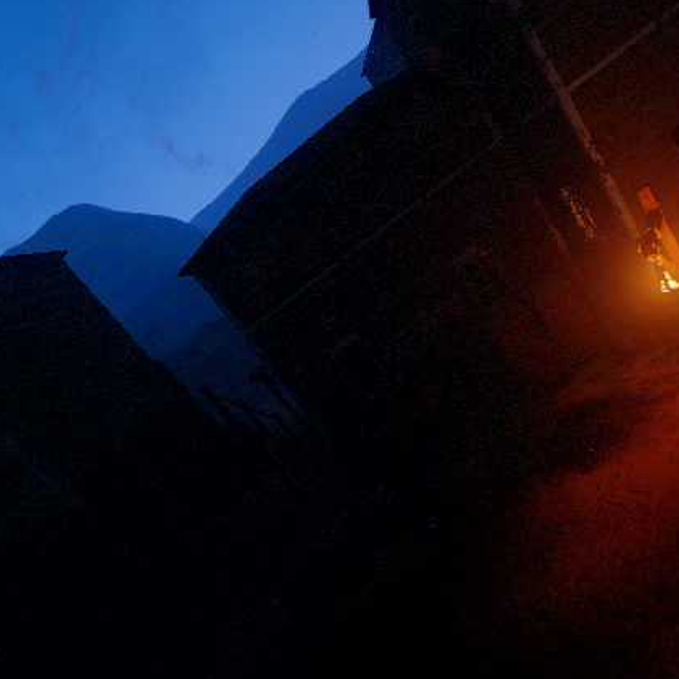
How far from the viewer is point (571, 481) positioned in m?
8.23

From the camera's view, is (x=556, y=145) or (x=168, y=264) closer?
(x=556, y=145)

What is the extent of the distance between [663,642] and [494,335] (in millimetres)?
7496

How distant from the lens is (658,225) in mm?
6926

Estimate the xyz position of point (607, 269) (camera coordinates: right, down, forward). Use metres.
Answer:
(6.62, -1.66, 12.71)

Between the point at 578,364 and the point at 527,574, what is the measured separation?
6.03 meters

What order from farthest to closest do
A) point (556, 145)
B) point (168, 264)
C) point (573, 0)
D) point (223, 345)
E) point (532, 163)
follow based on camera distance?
1. point (168, 264)
2. point (223, 345)
3. point (532, 163)
4. point (556, 145)
5. point (573, 0)

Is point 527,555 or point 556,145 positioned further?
point 556,145

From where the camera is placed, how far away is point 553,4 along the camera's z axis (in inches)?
378

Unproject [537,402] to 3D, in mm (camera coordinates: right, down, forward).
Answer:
(4440, 1447, 11295)

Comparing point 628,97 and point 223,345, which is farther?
point 223,345

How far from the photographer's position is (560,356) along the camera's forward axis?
38.2 ft

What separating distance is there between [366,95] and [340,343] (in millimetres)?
6311

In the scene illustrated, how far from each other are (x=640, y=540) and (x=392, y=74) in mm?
32758

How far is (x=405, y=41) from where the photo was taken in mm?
19058

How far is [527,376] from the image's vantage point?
11794mm

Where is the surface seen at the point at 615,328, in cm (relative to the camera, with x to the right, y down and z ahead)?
(604, -19, 1106)

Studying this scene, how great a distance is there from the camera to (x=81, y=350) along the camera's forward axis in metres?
18.1

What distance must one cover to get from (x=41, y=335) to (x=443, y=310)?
1220 cm

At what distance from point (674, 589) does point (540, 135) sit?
983cm

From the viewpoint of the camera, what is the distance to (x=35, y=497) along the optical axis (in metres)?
13.8

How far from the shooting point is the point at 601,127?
991 cm

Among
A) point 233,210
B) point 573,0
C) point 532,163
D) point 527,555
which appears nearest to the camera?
point 527,555
